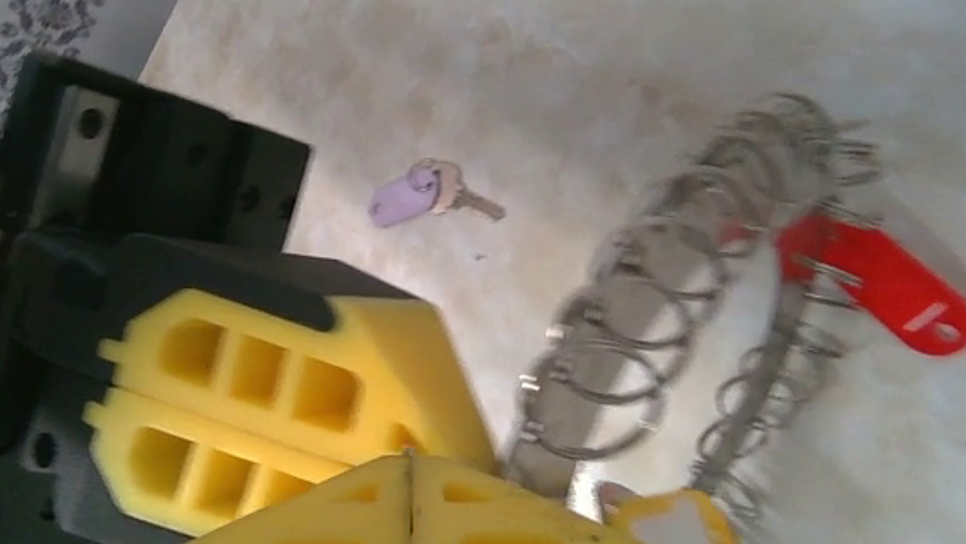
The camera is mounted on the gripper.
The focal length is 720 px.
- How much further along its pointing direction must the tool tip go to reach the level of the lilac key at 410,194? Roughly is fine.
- 26 cm
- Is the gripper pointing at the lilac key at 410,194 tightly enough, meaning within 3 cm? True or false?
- False
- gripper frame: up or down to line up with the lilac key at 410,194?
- Down
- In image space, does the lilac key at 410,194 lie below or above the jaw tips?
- Above
